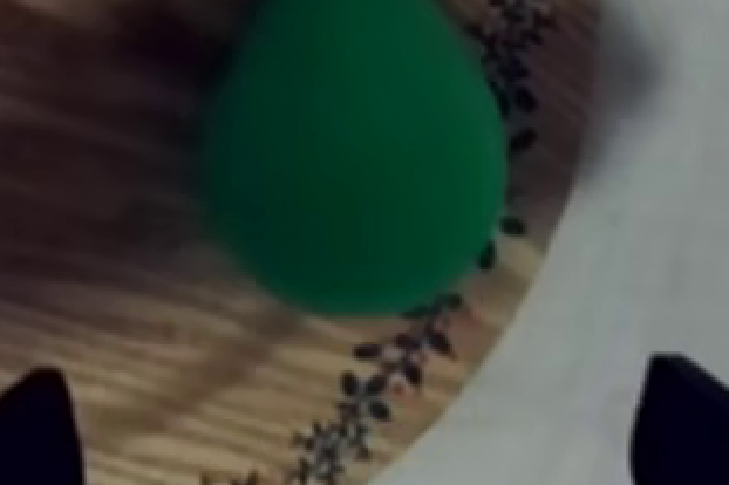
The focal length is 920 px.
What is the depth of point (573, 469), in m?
0.272
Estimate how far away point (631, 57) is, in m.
0.233
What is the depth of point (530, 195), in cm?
22.9
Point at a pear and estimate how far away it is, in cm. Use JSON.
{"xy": [350, 132], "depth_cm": 16.9}
